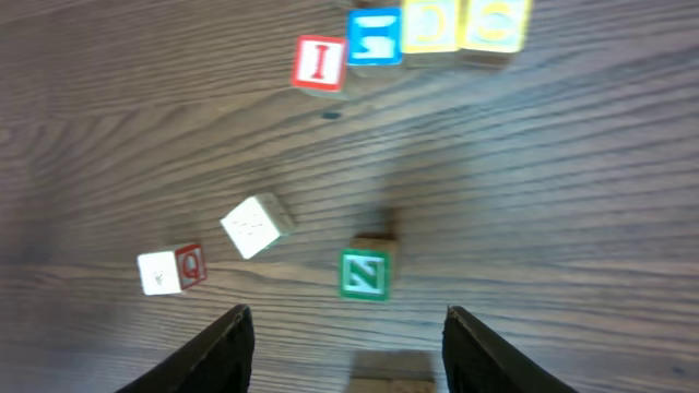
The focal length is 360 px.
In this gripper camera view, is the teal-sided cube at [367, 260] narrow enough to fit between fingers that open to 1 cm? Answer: Nope
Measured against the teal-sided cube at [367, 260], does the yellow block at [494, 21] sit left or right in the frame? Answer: Right
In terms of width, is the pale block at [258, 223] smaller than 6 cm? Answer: Yep
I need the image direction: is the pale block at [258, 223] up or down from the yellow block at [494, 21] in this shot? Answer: Down
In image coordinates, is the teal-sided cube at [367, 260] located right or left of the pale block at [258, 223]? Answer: Right
